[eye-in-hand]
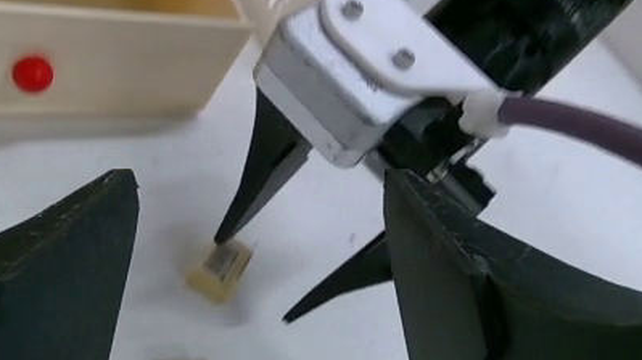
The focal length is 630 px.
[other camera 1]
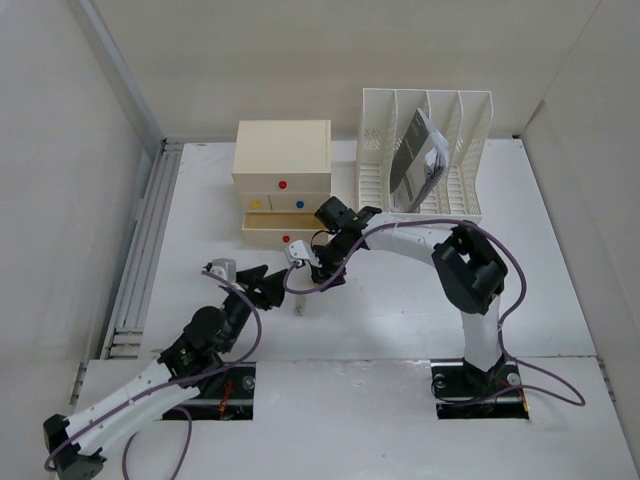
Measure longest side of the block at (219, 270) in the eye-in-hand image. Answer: 1.3 inches end to end.
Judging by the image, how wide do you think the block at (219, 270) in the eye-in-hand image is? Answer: About 0.8 inches across.
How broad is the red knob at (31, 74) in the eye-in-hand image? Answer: 0.8 inches wide.
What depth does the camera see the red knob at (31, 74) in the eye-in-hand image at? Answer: The camera is 11.8 inches from the red knob at (31, 74) in the eye-in-hand image.
